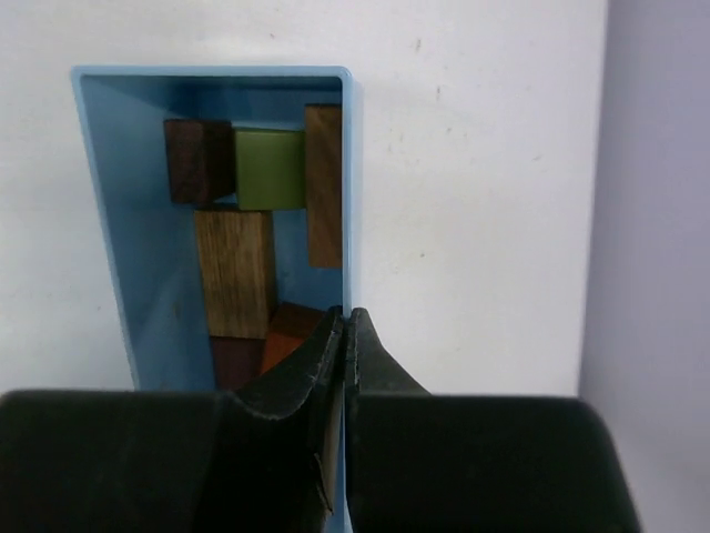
The surface at 13,208 lies at roughly 17.9 cm from the camera.
The distance from the surface at 670,73 to the surface at 212,475 is 59.4 cm.
When the surface at 212,475 and the surface at 658,159 are compared by camera distance, the farther is the surface at 658,159.
Measured in 3D, the distance from the surface at 589,164 to the surface at 13,208 is 51.3 cm.
The surface at 255,62 lies at roughly 23.8 cm from the camera.
Of the two, the surface at 670,73 and the surface at 23,187, the one nearest the camera is the surface at 23,187.
